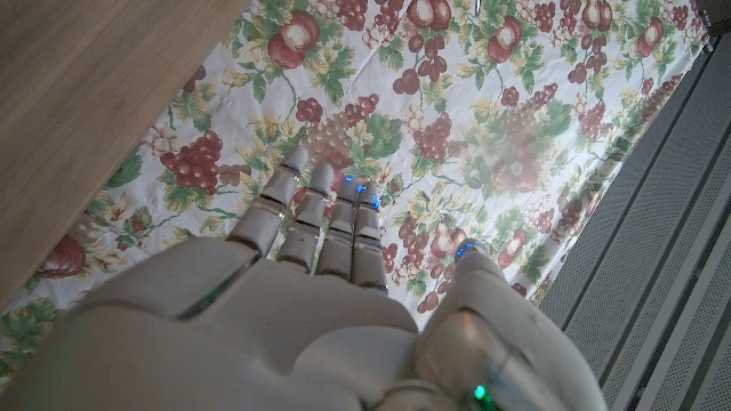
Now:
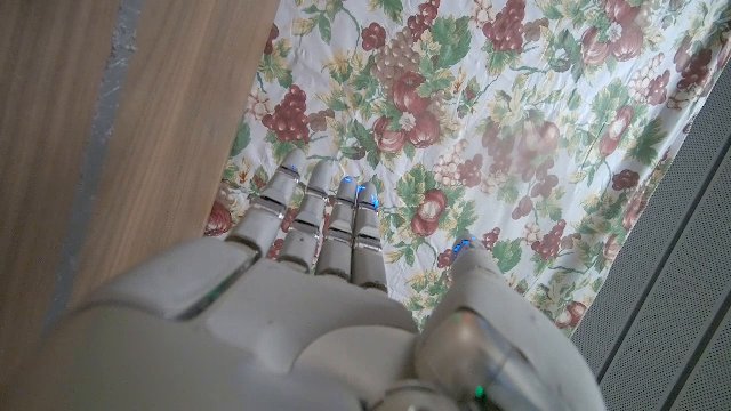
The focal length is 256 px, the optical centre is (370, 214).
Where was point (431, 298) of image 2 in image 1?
hidden
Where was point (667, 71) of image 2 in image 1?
[552, 209]
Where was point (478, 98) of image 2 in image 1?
[400, 193]
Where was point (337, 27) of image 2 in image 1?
[273, 91]
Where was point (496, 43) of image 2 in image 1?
[423, 150]
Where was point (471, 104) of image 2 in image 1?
[393, 196]
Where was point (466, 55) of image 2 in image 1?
[395, 152]
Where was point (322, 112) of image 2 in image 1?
[237, 166]
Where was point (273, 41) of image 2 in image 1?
[197, 82]
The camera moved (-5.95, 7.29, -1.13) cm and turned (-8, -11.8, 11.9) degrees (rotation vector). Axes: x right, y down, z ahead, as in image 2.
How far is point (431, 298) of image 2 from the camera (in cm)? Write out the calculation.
In image 1: hidden, so can't triangulate
Depth by eye ~ 56.8 cm
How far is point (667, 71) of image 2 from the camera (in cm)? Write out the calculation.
In image 1: (552, 209)
Lens distortion: small, but non-square pixels can throw off triangulation
Depth by eye ~ 51.5 cm
